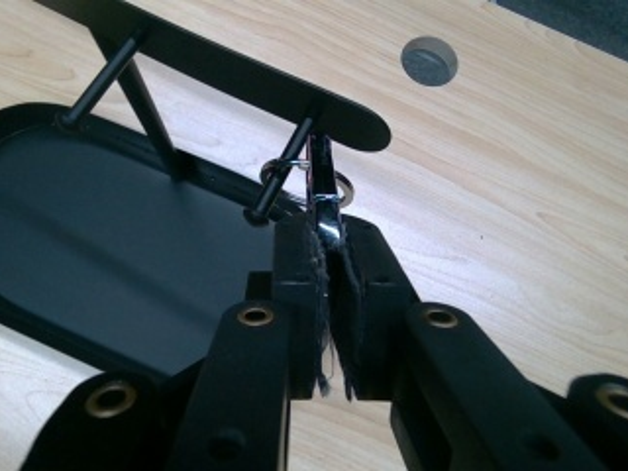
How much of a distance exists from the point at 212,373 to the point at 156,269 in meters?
0.261

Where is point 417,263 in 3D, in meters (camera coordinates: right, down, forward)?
(0.076, 0.021, 0.325)

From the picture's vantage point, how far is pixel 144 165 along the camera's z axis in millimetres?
318

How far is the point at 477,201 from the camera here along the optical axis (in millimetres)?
341

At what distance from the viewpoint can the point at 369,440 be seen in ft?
0.959

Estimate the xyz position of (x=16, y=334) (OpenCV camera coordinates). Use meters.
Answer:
(-0.207, 0.069, 0.283)

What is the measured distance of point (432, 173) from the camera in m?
0.343

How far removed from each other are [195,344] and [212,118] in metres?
0.175

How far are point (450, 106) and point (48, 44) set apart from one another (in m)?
0.336

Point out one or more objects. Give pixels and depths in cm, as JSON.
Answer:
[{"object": "thin metal key", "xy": [324, 203], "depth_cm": 9.6}]

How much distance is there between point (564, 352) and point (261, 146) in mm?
272

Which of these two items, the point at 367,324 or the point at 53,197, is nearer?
the point at 367,324

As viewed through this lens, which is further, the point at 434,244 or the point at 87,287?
the point at 434,244

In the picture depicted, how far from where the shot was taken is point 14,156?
0.309 m

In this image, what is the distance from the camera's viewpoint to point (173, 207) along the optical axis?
12.31 inches

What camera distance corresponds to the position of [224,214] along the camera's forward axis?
31.5 centimetres

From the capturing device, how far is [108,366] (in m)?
0.279

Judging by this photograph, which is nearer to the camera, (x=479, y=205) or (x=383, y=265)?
(x=383, y=265)
